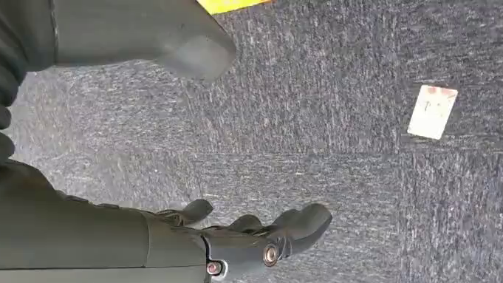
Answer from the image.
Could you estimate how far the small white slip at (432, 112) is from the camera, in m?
approx. 0.566 metres

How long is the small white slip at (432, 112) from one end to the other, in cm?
approx. 8.9 centimetres

